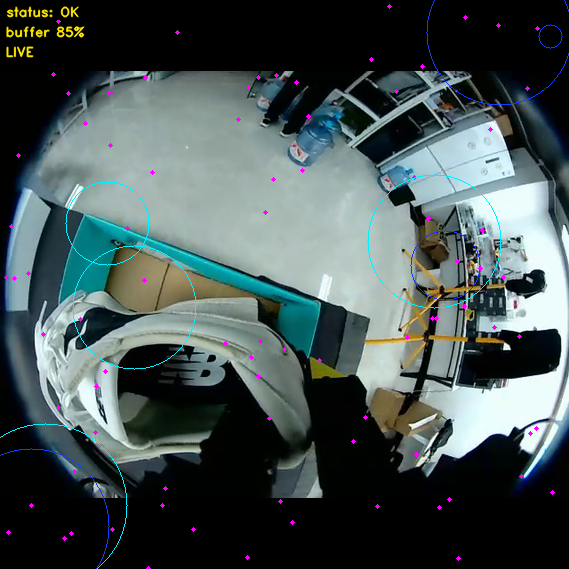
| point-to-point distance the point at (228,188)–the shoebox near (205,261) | 3.9 ft |
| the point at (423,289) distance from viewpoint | 6.9 ft |
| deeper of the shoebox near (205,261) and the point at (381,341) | the point at (381,341) |
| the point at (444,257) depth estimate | 7.1 ft |
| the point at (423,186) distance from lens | 5.9 ft |
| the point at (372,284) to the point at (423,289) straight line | 3.5 ft |
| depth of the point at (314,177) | 4.7 ft |
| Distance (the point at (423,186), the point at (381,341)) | 6.9 ft |
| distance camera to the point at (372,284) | 5.4 ft |
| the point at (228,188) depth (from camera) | 3.6 ft |
